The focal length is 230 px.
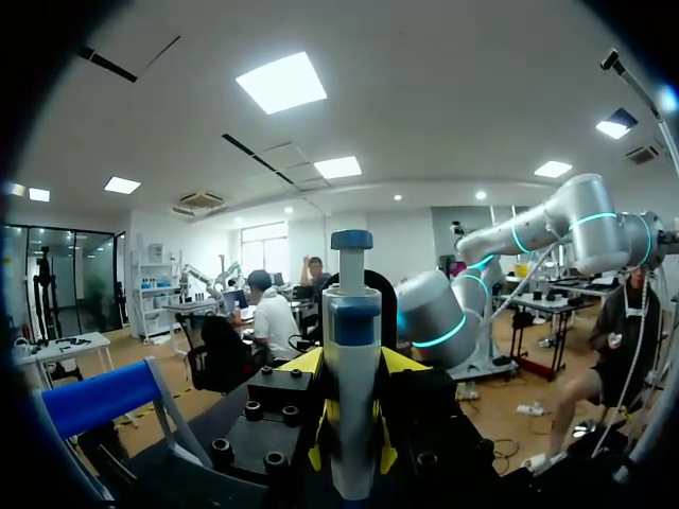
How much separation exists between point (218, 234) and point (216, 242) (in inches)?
8.51

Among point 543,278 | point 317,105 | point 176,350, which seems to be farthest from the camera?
point 543,278

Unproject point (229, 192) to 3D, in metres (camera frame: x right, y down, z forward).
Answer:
(-2.118, -1.283, 3.410)

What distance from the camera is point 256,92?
127.7 cm

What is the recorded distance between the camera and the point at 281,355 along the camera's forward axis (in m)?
1.760

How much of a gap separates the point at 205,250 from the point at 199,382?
189.84 inches

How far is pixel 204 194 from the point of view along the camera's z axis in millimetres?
3209

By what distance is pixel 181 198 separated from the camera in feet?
10.186

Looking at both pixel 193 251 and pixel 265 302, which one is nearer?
pixel 265 302

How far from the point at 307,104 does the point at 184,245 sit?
4447 millimetres

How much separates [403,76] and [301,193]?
2910 millimetres

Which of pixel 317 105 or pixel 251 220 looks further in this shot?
pixel 251 220

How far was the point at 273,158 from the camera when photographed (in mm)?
2569

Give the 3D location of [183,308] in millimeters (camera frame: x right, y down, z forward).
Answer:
(-2362, 605, 2503)

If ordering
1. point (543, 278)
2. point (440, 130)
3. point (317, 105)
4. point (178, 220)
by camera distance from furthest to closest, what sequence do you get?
point (178, 220), point (543, 278), point (440, 130), point (317, 105)

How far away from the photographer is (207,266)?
4.950 metres

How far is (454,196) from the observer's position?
169.72 inches

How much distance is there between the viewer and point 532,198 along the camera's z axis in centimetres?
398.6

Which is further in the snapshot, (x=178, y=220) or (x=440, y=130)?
(x=178, y=220)

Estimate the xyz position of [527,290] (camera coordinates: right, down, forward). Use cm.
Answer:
(374.8, 52.2, 365.2)

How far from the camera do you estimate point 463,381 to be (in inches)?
68.00

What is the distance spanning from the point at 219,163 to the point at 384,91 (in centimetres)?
217.9

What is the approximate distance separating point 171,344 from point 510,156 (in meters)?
6.174
